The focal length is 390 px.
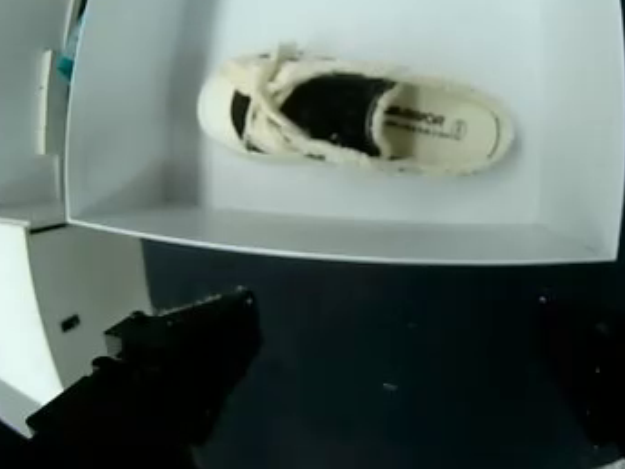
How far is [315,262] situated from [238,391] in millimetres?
187

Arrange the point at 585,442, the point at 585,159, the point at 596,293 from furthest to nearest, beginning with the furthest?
the point at 585,442, the point at 596,293, the point at 585,159

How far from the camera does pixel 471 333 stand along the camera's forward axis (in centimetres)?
34.6

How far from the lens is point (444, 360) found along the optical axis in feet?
1.171

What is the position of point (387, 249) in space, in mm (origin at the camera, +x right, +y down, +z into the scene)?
(45, 10, 230)

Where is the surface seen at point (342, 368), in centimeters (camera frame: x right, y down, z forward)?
(2.5, 13.8, 37.8)

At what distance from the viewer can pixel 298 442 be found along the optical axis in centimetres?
41.1

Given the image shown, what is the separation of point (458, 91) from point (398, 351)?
0.818 ft

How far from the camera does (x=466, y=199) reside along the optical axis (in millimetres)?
323

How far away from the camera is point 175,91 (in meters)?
0.359

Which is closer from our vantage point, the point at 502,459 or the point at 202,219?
the point at 202,219

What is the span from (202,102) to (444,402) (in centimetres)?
37.4

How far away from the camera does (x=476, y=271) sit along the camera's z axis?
334mm

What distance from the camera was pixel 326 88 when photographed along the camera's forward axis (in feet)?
0.875

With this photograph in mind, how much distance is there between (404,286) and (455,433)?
0.194 m

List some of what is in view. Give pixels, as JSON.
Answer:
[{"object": "white box", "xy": [347, 235]}]

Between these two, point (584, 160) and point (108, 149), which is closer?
point (584, 160)

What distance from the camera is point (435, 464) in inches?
15.22
